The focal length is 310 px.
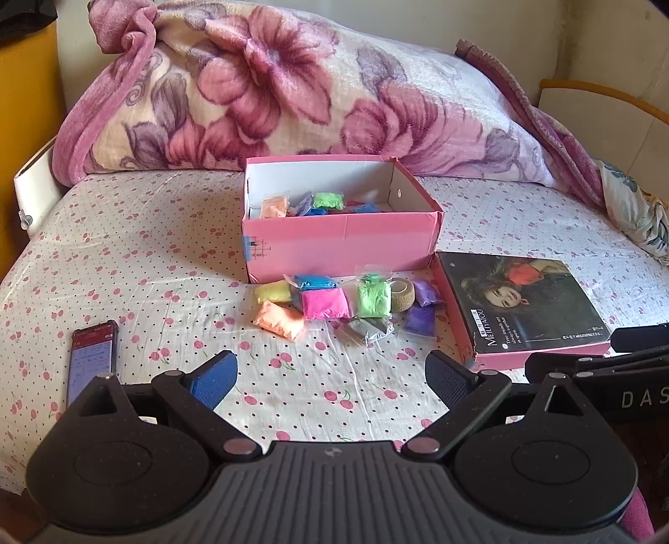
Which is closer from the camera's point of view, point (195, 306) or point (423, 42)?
point (195, 306)

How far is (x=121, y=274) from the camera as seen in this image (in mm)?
416

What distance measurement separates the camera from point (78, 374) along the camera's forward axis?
275 millimetres

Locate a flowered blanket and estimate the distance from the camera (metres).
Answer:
[293, 84], 0.578 metres

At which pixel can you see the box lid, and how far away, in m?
[531, 301], 0.387 m

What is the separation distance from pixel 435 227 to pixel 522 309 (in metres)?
0.172

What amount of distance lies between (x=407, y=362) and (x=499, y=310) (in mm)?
148

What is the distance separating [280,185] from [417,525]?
550mm

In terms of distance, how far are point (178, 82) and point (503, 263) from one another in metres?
0.785

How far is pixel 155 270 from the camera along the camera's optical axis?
0.430 meters

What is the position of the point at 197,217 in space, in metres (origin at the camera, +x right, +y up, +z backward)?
(-0.250, 0.114, -0.538)

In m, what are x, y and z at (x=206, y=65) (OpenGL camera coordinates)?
(-0.285, 0.487, -0.549)

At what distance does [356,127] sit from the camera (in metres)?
0.618

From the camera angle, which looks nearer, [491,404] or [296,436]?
[491,404]

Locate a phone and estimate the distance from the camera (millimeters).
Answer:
(91, 360), 292 millimeters

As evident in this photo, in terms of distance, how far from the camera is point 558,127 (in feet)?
2.372

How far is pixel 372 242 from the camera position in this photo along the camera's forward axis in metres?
0.419

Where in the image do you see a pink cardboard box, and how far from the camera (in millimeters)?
[343, 247], 415 millimeters

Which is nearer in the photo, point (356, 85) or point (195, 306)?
point (195, 306)

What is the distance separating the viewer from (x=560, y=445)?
49 millimetres

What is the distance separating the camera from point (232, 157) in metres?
0.655

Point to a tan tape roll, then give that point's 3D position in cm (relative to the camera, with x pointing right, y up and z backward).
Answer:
[402, 295], at (9.0, -2.1, -39.1)
